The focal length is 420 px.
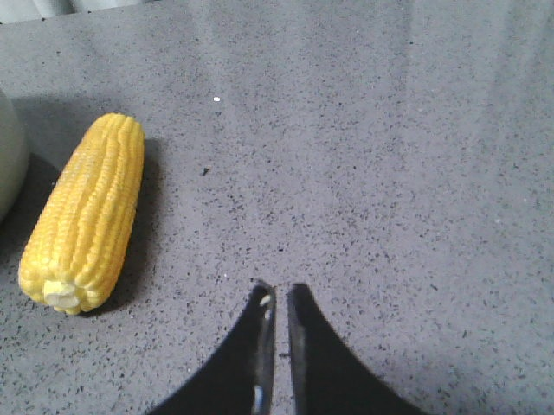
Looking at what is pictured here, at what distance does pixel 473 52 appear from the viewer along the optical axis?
0.380 m

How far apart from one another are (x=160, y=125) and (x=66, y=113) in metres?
0.097

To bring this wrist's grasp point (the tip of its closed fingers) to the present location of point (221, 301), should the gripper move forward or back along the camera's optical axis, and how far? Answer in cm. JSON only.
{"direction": "forward", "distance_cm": 11.8}

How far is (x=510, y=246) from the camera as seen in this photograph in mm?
238

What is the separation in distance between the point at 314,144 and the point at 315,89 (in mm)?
74

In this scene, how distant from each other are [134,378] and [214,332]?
43mm

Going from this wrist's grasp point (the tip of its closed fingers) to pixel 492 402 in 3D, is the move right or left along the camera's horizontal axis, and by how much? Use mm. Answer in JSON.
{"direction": "right", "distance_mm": 91}

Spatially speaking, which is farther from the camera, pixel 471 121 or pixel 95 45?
pixel 95 45

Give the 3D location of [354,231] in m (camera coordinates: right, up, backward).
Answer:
(0.045, -0.020, -0.258)

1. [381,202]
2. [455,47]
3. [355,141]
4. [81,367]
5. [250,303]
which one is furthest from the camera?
[455,47]

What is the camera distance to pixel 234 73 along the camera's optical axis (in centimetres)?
40.1

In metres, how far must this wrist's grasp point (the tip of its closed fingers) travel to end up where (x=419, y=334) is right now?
0.120

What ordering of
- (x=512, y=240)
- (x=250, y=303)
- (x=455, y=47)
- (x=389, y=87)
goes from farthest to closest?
(x=455, y=47)
(x=389, y=87)
(x=512, y=240)
(x=250, y=303)

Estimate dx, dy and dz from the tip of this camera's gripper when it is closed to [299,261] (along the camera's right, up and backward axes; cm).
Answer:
(1.0, -0.5, -13.0)

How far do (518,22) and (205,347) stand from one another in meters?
0.408

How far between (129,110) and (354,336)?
279mm

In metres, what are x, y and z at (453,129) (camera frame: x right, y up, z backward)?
(0.126, 0.051, -0.312)

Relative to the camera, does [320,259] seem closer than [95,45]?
Yes

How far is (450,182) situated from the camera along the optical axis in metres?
0.276

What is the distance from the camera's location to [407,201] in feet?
0.883

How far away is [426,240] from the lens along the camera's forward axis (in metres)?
0.247

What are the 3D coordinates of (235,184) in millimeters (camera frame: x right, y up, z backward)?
(-31, 10, -298)

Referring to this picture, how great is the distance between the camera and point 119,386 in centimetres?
20.9

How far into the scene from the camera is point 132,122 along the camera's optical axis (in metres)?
0.309

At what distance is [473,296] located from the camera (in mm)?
221

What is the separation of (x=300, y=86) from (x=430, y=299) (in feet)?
0.728

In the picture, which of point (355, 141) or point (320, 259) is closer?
point (320, 259)
